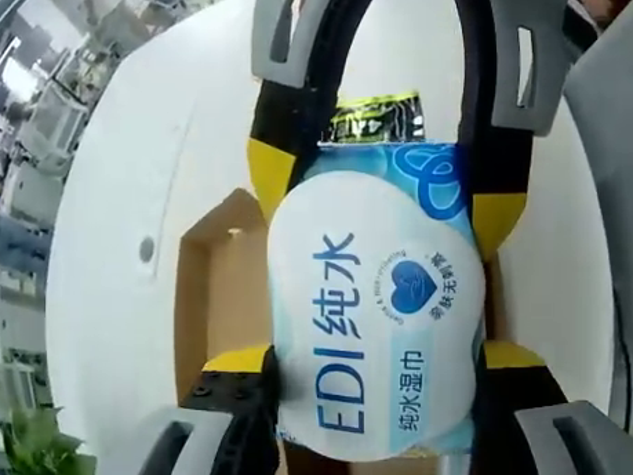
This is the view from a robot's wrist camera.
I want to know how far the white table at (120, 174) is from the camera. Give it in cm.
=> It's about 49.1 cm away.
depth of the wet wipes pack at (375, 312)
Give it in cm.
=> That's 9.0 cm.
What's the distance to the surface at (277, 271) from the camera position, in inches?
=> The surface at (277, 271) sits about 4.1 in away.
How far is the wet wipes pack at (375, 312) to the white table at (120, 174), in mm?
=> Roughly 602 mm in a straight line.
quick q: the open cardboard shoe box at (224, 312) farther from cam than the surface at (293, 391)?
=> Yep.
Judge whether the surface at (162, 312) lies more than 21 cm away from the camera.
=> Yep.
